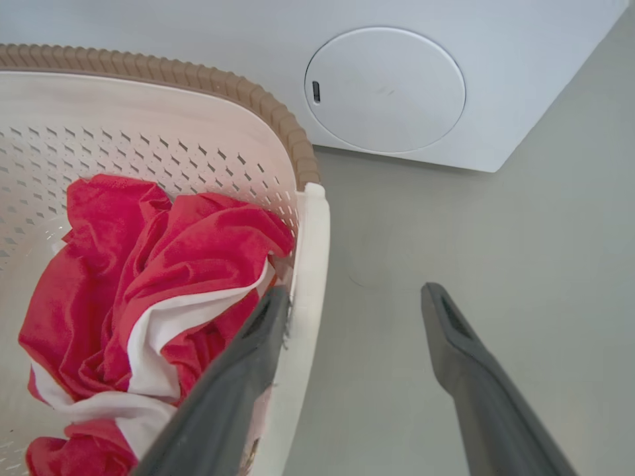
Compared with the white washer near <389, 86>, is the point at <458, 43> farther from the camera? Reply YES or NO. NO.
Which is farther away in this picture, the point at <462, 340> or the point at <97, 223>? point at <97, 223>
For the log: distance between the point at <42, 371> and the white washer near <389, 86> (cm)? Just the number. 28.1
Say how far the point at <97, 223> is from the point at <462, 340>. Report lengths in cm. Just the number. 24.6
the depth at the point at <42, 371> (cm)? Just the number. 18.4
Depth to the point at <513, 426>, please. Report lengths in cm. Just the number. 5.5
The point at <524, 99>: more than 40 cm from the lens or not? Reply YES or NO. NO.
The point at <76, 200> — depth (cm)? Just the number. 23.7
